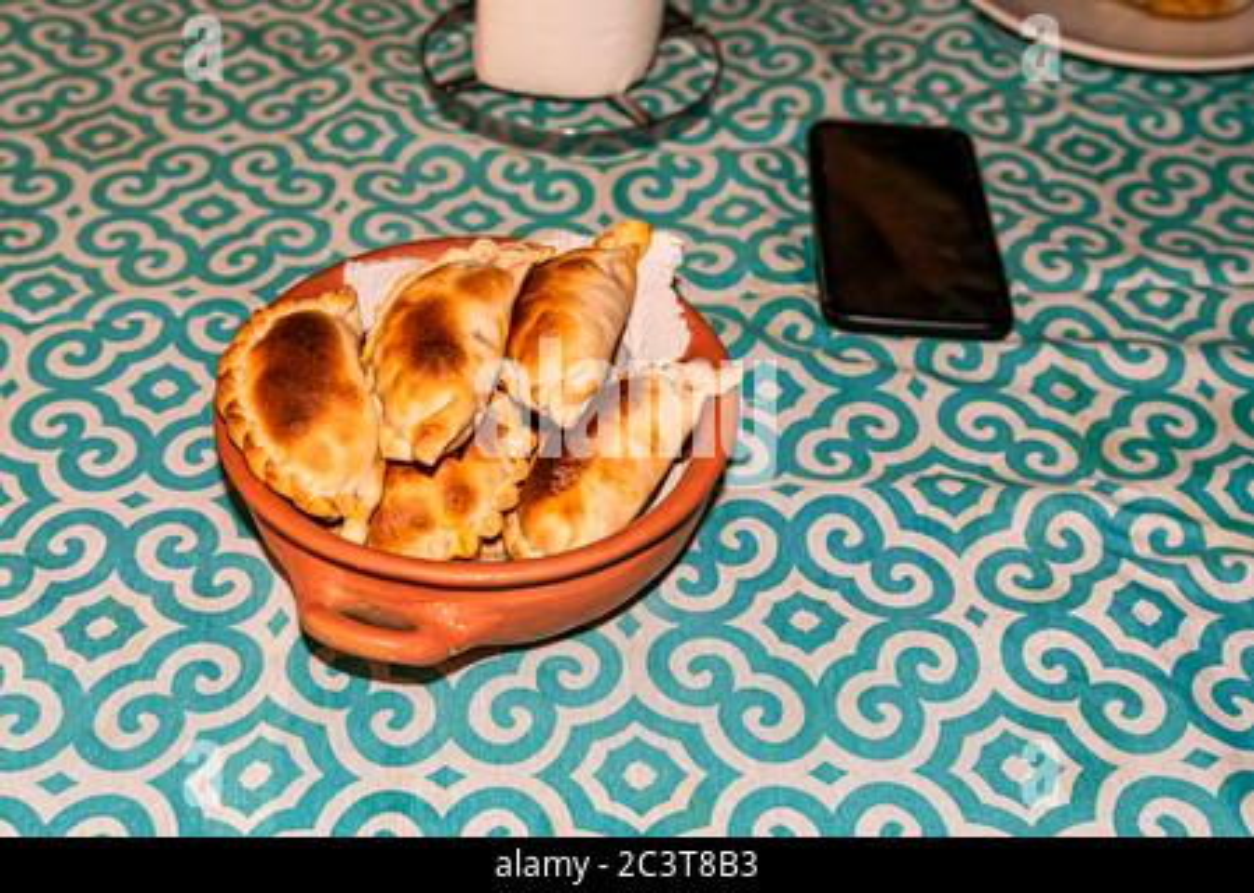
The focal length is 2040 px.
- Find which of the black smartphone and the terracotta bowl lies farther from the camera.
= black smartphone
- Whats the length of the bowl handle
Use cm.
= 5.8
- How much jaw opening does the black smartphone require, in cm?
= 8.2
